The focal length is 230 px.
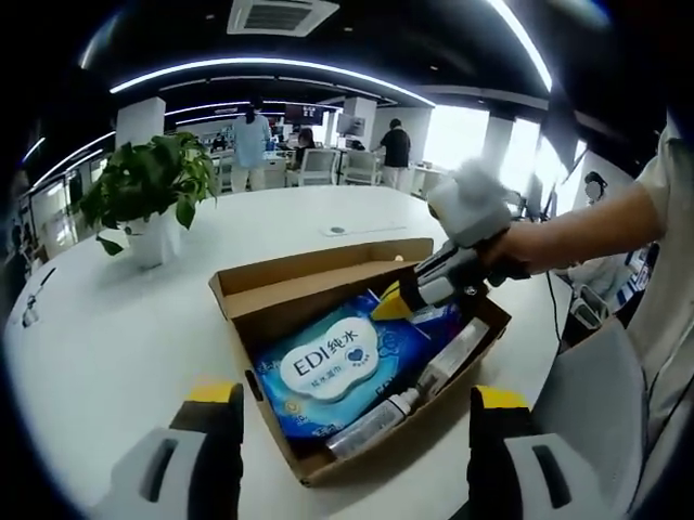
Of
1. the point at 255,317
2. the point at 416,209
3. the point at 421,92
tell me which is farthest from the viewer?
the point at 421,92

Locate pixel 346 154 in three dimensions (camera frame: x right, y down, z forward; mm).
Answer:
(-167, -1862, 2936)

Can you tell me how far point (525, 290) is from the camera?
0.50m

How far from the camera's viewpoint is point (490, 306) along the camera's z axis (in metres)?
0.27

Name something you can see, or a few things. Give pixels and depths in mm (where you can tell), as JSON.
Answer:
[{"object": "table", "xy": [130, 336]}, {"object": "cardboard shoe box", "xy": [277, 312], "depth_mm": 217}, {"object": "blue soft wipes pack", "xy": [331, 368], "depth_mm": 214}, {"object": "potted green plant", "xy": [152, 195]}, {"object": "round port", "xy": [336, 231], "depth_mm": 617}]

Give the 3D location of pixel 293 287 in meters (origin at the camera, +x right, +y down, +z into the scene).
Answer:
(-0.084, 0.006, 0.288)

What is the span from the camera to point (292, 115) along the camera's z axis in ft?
7.86

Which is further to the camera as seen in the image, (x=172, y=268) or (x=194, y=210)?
(x=172, y=268)

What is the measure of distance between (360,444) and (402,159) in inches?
140.48

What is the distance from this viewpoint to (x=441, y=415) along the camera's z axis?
8.72 inches

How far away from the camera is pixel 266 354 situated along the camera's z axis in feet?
0.72

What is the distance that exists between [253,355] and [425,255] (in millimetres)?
289

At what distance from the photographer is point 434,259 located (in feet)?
0.82

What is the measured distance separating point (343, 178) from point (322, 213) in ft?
9.18

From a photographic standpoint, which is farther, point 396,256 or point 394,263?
point 396,256

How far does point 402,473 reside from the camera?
16.3 centimetres

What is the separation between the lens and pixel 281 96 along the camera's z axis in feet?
14.54

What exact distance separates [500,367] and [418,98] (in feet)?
18.33
